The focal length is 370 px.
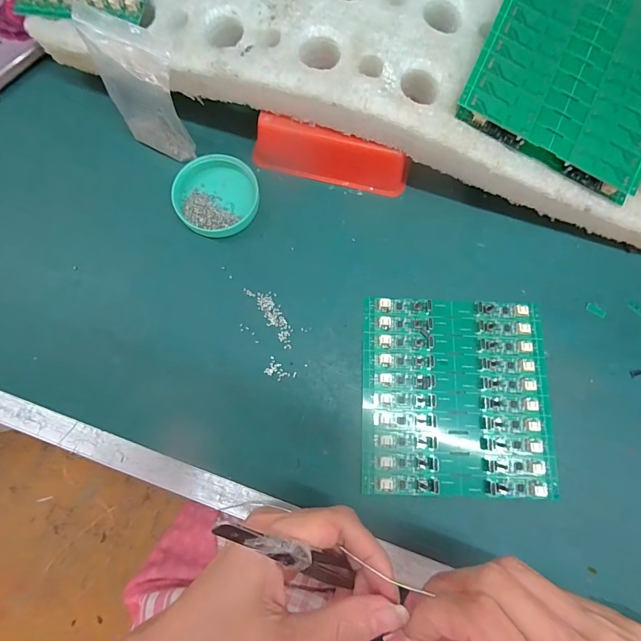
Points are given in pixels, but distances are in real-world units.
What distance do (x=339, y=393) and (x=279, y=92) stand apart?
0.692ft

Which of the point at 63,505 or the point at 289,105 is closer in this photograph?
the point at 289,105

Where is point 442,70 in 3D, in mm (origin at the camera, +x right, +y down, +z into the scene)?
(82, -169, 252)

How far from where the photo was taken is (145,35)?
0.232 m

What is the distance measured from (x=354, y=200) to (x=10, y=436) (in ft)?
3.639

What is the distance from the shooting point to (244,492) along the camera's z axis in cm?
24.8

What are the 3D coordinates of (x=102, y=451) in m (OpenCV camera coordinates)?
(-0.149, 0.090, 0.254)

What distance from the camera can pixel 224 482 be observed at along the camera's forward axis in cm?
25.0

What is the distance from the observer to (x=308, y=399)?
10.47 inches

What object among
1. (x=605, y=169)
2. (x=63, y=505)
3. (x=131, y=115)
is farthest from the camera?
(x=63, y=505)

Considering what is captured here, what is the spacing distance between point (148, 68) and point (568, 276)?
336 millimetres

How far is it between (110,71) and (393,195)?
220 millimetres

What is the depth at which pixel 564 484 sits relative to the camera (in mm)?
254

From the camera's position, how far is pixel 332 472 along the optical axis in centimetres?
25.4

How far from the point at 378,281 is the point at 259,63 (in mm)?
170

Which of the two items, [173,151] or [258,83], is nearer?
[258,83]

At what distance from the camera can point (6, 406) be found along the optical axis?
258 mm

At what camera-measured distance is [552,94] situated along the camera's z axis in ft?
0.806

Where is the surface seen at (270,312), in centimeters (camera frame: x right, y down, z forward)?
(-3.8, -0.6, 28.0)

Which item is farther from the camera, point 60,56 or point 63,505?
point 63,505

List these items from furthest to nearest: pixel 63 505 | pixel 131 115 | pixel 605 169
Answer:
pixel 63 505, pixel 131 115, pixel 605 169

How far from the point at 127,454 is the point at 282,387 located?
114 millimetres

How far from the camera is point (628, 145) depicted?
249 millimetres
